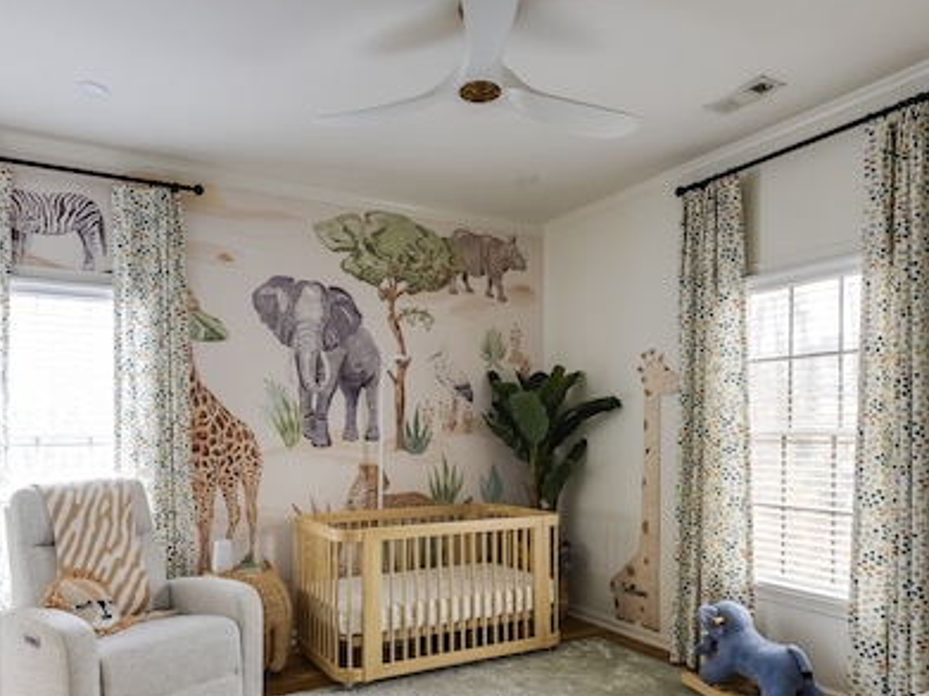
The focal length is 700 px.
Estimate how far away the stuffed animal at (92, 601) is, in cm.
273.2
